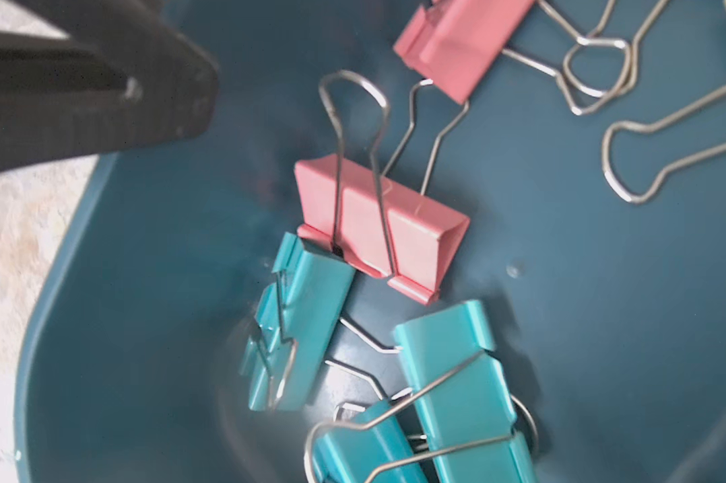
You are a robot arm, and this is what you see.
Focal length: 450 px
Q1. If the blue clip at (302, 303) were pushed toward the left edge of the photo, would it get horizontally farther from the pink clip at (454, 38)?
A1. yes

Q2. If I tell a helper to swap the pink clip at (454, 38) with the blue clip at (302, 303), in which direction would they carry the pink clip at (454, 38) across the image, right or left?
A2. left

